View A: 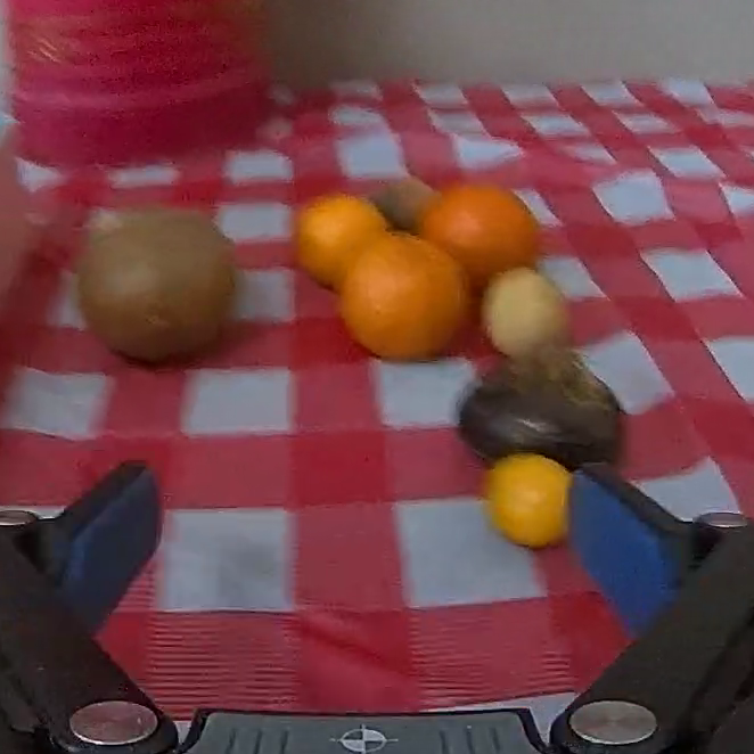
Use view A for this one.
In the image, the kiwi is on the left.
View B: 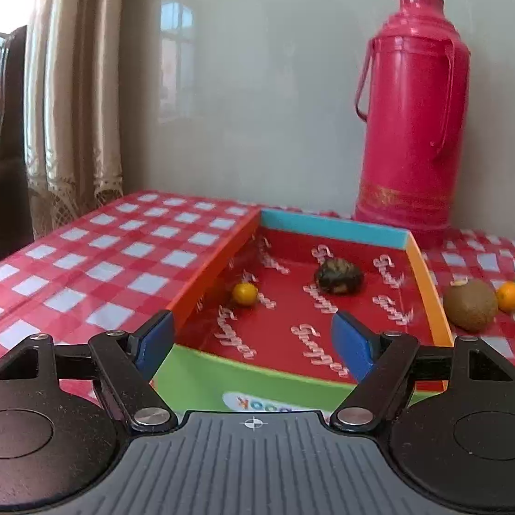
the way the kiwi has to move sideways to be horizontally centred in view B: left.
